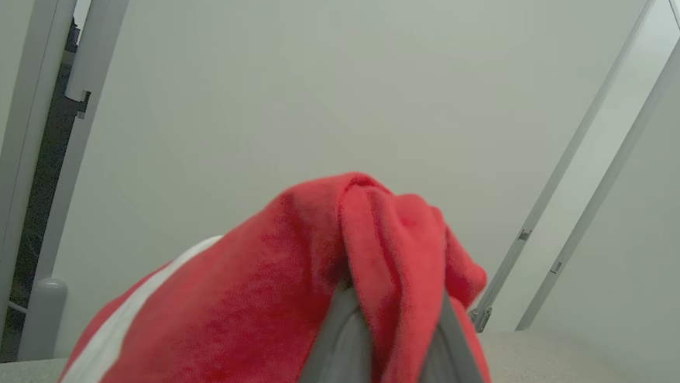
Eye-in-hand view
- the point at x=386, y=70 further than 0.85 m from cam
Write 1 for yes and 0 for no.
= 0
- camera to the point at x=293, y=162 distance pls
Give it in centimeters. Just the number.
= 64.3
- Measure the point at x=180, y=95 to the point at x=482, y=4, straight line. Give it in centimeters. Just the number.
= 53.7
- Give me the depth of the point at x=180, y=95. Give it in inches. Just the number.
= 20.8
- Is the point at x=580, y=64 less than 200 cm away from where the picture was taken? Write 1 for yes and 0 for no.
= 1
